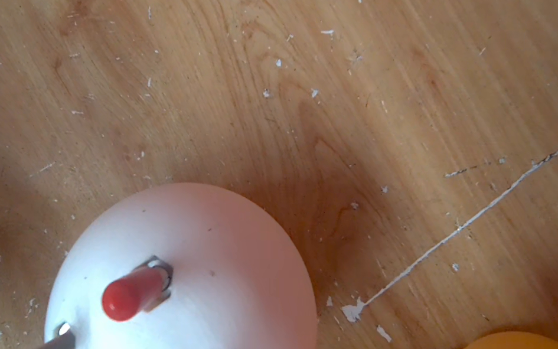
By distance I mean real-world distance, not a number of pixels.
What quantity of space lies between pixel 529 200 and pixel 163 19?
232 millimetres

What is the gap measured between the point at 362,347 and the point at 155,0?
0.764 ft

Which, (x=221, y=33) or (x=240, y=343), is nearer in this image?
(x=240, y=343)

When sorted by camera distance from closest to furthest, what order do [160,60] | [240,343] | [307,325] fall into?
1. [240,343]
2. [307,325]
3. [160,60]

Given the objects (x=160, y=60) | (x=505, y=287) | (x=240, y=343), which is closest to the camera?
(x=240, y=343)

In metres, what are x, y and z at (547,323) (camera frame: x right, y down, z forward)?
(0.144, 0.076, 0.221)

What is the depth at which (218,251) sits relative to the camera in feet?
0.461

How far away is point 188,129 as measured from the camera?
0.805ft

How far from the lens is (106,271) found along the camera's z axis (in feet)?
0.437

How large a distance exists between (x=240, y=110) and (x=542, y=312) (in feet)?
0.648

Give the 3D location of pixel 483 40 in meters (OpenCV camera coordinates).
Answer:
(0.109, -0.066, 0.230)

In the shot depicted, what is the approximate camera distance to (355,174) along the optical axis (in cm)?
23.4

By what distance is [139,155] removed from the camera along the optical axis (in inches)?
9.78

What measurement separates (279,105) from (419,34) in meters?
0.085

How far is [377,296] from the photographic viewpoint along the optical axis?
23.0 centimetres

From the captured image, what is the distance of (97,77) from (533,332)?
29.2cm

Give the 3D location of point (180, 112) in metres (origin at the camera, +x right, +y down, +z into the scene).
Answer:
(-0.062, -0.035, 0.246)

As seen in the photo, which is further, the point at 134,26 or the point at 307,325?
the point at 134,26

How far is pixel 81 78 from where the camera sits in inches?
10.00

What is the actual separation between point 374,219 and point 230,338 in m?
0.128

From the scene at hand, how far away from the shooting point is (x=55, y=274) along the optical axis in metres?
0.252

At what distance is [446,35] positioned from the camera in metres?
0.232

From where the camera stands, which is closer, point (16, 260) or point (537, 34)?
point (537, 34)
